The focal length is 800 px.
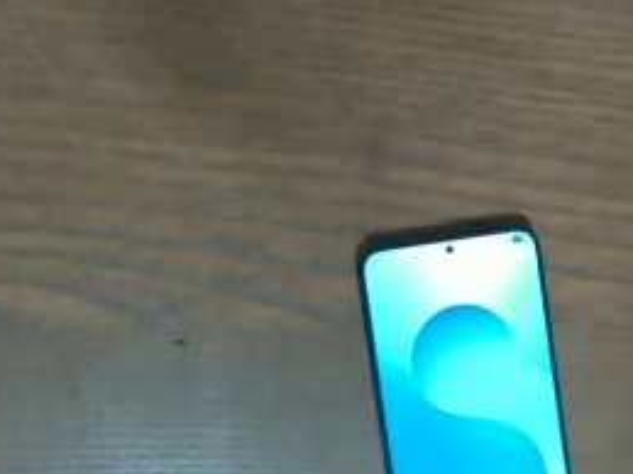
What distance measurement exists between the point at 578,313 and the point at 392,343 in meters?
0.082

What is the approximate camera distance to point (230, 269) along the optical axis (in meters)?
0.317

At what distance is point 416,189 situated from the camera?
1.066 feet

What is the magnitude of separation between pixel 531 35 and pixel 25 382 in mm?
247

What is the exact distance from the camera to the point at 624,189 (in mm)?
333

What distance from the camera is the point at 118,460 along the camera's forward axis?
0.310m

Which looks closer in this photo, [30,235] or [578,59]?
[30,235]

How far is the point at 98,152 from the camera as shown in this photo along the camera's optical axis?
0.315 m

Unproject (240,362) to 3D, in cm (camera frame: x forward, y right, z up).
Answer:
(31.6, -2.9, -5.0)

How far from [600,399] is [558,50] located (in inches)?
5.87

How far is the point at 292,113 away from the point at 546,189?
11.0cm

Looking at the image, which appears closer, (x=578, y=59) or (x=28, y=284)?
(x=28, y=284)

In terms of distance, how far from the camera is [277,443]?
1.035 feet

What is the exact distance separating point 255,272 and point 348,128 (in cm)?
6.9

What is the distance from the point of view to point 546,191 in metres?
0.330

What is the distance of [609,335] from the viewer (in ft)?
1.082

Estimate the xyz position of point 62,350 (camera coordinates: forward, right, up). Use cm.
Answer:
(31.0, -9.7, -4.4)

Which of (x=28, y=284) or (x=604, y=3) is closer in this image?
(x=28, y=284)

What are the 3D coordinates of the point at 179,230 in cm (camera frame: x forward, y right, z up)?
(31.6, -5.3, 0.2)

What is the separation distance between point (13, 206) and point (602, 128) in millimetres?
241

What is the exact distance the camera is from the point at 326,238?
32.1 cm
